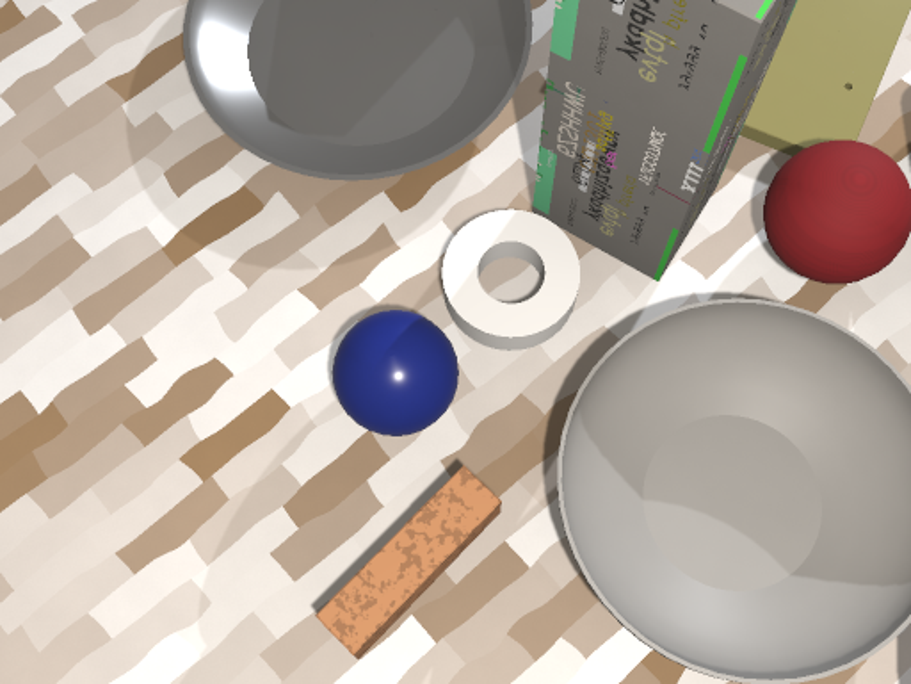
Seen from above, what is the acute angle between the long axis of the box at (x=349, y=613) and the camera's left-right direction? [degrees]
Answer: 46°
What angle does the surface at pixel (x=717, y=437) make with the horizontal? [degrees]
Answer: 0°
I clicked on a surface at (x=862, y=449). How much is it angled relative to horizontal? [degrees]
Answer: 33°
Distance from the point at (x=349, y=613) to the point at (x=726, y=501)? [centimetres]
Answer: 17.7 centimeters
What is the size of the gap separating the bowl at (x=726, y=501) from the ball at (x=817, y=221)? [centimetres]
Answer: 2.5 centimeters
